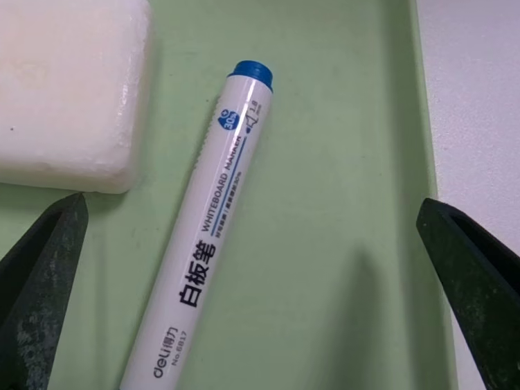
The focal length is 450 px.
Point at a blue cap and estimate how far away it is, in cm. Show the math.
Location: (250, 69)
Opposite edges: (235, 66), (271, 78)
Span in the image = √((271 − 235)² + (78 − 66)²) = 38 px
Actual span ≈ 1.2 cm
Depth = focal length × actual span / span in the image = 450 × 1.2 / 38 = 14.2 cm
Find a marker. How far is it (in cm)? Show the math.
Location: (164, 339)
Opposite edges: (163, 257), (212, 274)
Span in the image = √((212 − 163)² + (274 − 257)²) = 52 px
Actual span ≈ 1.5 cm
Depth = focal length × actual span / span in the image = 450 × 1.5 / 52 = 13.0 cm
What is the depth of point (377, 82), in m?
0.157
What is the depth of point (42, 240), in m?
0.099
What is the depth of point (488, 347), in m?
0.090
